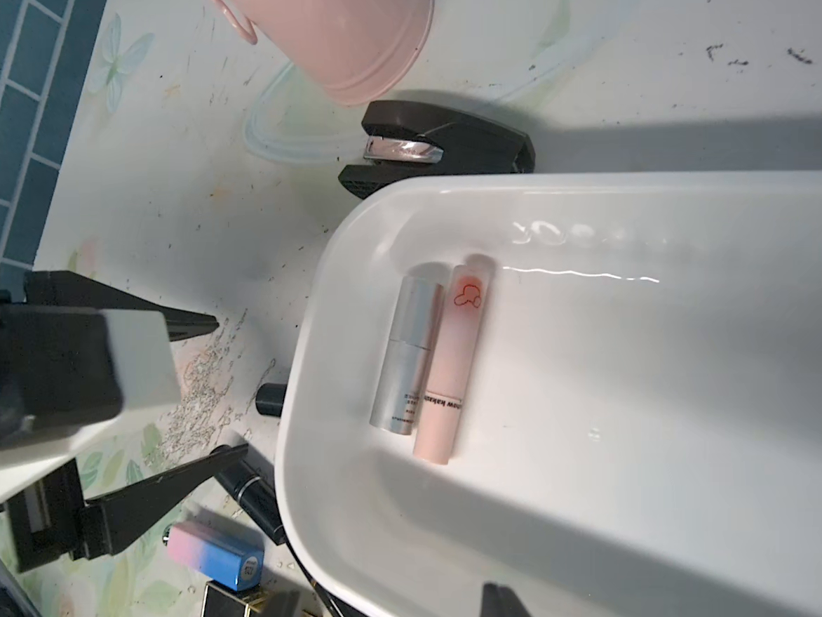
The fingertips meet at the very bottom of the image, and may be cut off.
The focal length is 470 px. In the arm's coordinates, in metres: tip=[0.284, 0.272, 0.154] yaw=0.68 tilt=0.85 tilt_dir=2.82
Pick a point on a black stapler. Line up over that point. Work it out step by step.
Black stapler: at (425, 140)
Spot straight below the gripper: (548, 522)
Offset right in the image ≈ -0.044 m
Offset up in the image ≈ 0.180 m
Image right, in the arm's axes = (cos(yaw), sin(yaw)) = (cos(0.68), sin(0.68)) = (0.778, 0.629)
Image up, in the arm's axes = (-sin(yaw), cos(yaw)) = (-0.629, 0.778)
Move = offset right × image right + offset up × image up = -0.044 × (0.778, 0.629) + 0.180 × (-0.629, 0.778) = (-0.147, 0.112) m
Goal = tip + move = (0.284, 0.272) + (-0.147, 0.112) = (0.137, 0.384) m
Length of the move = √((-0.147)² + 0.112²) = 0.185 m
Lined up to begin with (within 0.02 m)? 0.185 ≥ 0.02, so no
